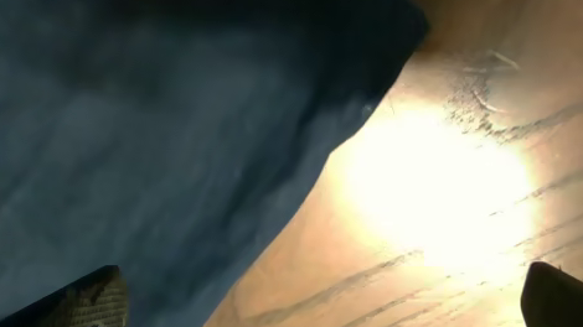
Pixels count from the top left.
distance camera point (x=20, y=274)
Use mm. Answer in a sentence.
The camera is separated from point (x=20, y=274) by 200 mm.
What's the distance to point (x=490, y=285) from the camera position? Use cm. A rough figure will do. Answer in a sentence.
Point (x=490, y=285) lies at roughly 16 cm from the camera.
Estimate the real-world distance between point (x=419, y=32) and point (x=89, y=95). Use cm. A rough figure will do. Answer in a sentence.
The estimated distance from point (x=89, y=95) to point (x=419, y=32) is 12 cm.
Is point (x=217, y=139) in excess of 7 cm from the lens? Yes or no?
yes
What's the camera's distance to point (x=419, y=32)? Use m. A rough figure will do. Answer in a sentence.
The distance from the camera to point (x=419, y=32) is 0.12 m.
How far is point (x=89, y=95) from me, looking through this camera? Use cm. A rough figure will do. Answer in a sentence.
The range from the camera to point (x=89, y=95) is 15 cm.
